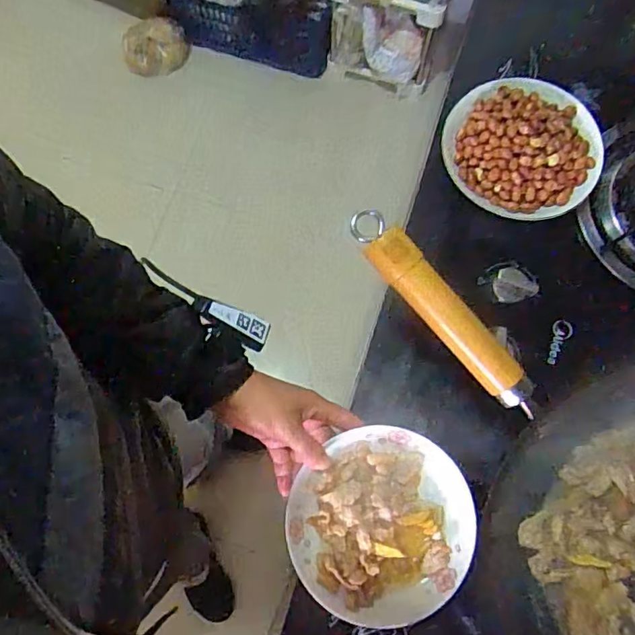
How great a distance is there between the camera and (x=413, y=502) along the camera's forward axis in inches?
20.56

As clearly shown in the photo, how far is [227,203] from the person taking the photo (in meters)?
1.75

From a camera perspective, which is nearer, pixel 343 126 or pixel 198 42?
pixel 198 42

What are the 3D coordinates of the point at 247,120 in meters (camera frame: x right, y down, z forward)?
(-0.213, -0.597, 1.616)

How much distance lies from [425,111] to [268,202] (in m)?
0.56

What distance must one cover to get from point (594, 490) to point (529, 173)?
32.9 cm

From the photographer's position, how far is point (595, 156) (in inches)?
23.64

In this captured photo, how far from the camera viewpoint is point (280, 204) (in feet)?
5.74

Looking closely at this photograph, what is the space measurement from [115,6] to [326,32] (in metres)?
0.60

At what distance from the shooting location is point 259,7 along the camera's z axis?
4.449 feet

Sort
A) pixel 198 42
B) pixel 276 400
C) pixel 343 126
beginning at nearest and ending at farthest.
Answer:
pixel 276 400 → pixel 198 42 → pixel 343 126

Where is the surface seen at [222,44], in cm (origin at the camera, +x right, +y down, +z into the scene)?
(-26.2, -74.9, 146.8)

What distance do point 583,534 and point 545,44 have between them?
0.68 meters

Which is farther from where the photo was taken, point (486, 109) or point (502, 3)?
point (502, 3)

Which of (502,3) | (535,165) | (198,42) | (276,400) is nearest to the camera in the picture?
(276,400)

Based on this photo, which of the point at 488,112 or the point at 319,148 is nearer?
the point at 488,112

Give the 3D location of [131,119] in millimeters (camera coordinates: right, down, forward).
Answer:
(-565, -602, 1624)

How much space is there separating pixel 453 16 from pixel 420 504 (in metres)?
1.23

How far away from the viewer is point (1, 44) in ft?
5.46

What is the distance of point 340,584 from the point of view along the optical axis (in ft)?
1.62

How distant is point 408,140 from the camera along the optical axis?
1.58 meters

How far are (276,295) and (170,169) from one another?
52.5cm

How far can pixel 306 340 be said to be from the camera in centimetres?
178.5
